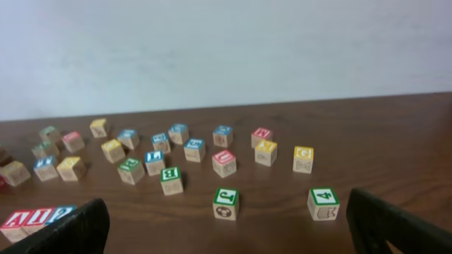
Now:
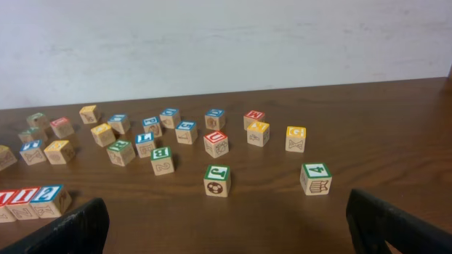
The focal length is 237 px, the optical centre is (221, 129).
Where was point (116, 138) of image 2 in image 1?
[126, 154]
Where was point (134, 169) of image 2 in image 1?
[144, 188]
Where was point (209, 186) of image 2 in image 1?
[218, 209]
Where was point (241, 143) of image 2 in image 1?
[249, 162]
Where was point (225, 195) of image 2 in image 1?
[234, 218]
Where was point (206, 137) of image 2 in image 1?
[214, 157]
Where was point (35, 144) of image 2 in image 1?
[48, 161]
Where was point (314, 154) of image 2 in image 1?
[322, 175]
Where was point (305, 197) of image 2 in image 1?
[313, 222]
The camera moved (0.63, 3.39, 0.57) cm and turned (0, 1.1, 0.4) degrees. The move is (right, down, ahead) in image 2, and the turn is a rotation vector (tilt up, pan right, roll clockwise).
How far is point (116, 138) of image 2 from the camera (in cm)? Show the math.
Match in image 1: (126, 154)
Lens distortion: small
With the camera's turn undone = (126, 154) rotated by (0, -1.1, -0.4) degrees = (121, 155)
Disparity in y = 155 - 138 = 17 px
Pixels from centre = 155 - 129 = 26 px
Depth = (focal length * move down - pixels from centre * move ahead) / disparity = (237 * 3.39 - 26 * 0.57) / 17 = (803.43 - 14.82) / 17 = 788.61 / 17 = 46.4 cm
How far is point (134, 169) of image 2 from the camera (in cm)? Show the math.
Match in image 1: (144, 188)
Lens distortion: small
With the camera's turn undone = (144, 188) rotated by (0, -1.1, -0.4) degrees = (139, 189)
Disparity in y = 189 - 169 = 20 px
Pixels from centre = 189 - 129 = 60 px
Depth = (focal length * move down - pixels from centre * move ahead) / disparity = (237 * 3.39 - 60 * 0.57) / 20 = (803.43 - 34.2) / 20 = 769.23 / 20 = 38.5 cm
